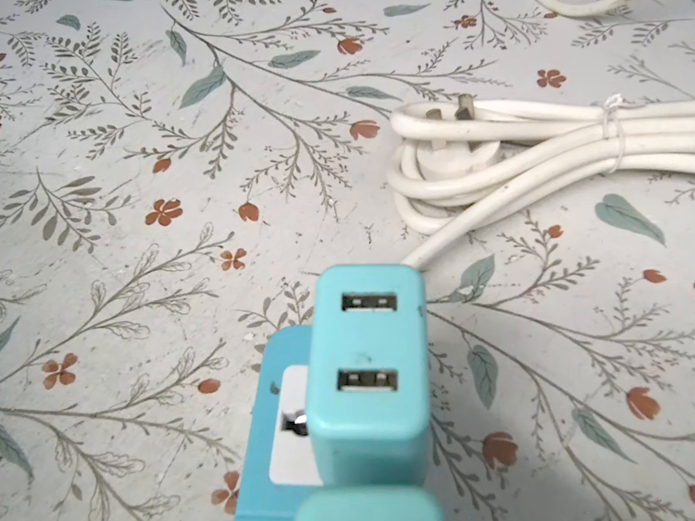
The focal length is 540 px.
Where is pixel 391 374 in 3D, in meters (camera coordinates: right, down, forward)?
(0.009, 0.022, 0.110)

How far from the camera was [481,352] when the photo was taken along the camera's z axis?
0.197m

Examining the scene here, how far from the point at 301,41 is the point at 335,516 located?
298 mm

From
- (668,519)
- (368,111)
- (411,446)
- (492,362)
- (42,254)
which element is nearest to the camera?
(411,446)

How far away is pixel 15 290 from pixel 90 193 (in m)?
0.056

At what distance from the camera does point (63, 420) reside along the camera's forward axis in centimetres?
19.3

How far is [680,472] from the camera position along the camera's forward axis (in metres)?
0.166

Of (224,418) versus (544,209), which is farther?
(544,209)

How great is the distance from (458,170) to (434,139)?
0.054 feet

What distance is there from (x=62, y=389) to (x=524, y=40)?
0.963 ft

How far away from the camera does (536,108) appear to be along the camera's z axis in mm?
237

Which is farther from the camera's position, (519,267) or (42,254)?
(42,254)

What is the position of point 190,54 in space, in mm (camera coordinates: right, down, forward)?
(-93, -115, 334)

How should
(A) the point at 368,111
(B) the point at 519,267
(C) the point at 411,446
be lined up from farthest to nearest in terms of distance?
1. (A) the point at 368,111
2. (B) the point at 519,267
3. (C) the point at 411,446

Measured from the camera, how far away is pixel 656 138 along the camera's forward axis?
0.223 meters

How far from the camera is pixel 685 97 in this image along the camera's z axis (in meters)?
0.280

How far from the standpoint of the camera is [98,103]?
309 millimetres

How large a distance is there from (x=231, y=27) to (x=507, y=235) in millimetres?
224

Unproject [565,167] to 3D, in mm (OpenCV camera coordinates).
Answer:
(90, -35, 220)

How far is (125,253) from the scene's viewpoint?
24.0 cm

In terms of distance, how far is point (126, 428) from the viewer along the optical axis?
0.190 meters

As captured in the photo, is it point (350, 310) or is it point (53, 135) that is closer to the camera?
point (350, 310)

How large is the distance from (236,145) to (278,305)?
0.325ft
